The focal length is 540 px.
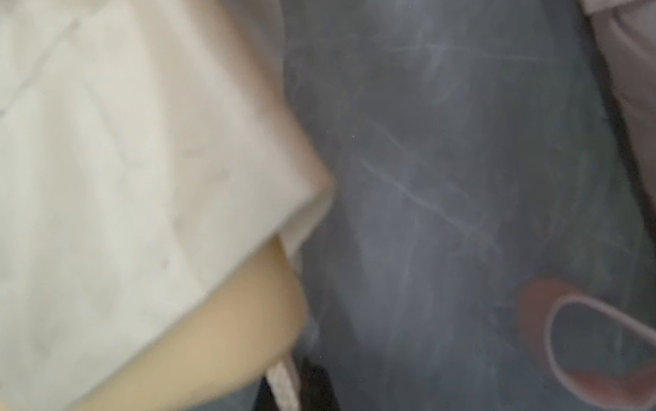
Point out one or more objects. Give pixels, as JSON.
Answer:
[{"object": "cream umbrella", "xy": [127, 396]}]

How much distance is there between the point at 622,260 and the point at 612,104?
0.099 ft

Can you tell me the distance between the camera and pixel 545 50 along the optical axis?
11.2cm

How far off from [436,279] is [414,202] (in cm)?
1.5

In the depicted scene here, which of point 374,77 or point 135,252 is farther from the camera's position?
point 374,77

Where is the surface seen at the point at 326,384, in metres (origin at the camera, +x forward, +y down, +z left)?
(0.095, 0.026, 0.001)

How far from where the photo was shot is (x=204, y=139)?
0.060 metres

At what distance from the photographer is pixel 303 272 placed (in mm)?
107

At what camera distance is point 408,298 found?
111 mm

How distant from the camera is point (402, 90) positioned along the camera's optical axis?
0.108 m

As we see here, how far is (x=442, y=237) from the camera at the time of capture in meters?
0.112

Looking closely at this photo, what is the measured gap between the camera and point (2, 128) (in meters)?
0.058

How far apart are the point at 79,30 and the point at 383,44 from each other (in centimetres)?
6.4

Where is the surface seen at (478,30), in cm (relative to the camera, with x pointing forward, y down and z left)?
(10.9, -3.4, -3.1)

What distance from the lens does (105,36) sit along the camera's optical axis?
0.057m

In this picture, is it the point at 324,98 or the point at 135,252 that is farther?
the point at 324,98

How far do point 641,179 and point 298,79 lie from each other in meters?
0.075

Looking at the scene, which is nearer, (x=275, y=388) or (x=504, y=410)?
(x=275, y=388)
